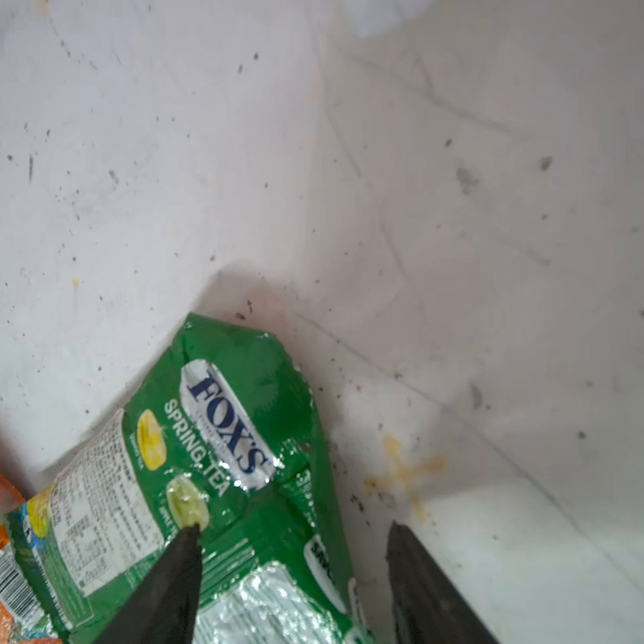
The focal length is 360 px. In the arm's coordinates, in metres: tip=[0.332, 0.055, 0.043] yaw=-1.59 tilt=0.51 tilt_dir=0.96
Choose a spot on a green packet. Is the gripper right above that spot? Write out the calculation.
Green packet: at (212, 454)
Spot straight below the gripper: (296, 535)
Error right in the picture ≈ -0.029 m
Error up in the picture ≈ 0.014 m
Picture right, in the arm's axes = (cos(yaw), sin(yaw)) = (cos(-1.59), sin(-1.59)) = (-0.019, -1.000)
Picture up, in the arm's axes = (-sin(yaw), cos(yaw)) = (1.000, -0.019)
Move = error right × picture right + error up × picture up = -0.029 × (-0.019, -1.000) + 0.014 × (1.000, -0.019) = (0.015, 0.029) m
Goal = tip + move = (0.332, 0.055) + (0.015, 0.029) = (0.347, 0.084) m
Distance to move = √(0.015² + 0.029²) = 0.033 m
Lined up (within 0.02 m)? 0.033 ≥ 0.02, so no
